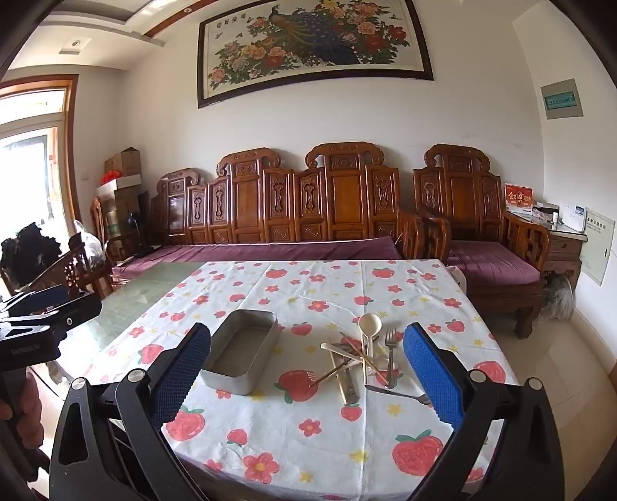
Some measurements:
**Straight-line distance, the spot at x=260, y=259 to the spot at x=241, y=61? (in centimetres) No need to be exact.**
156 centimetres

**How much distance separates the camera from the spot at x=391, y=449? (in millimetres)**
250 millimetres

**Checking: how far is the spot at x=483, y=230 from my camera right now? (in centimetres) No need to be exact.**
129 centimetres

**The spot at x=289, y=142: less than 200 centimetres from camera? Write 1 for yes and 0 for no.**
1

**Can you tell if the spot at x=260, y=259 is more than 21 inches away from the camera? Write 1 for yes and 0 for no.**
1

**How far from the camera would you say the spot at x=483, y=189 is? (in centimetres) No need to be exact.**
125 centimetres

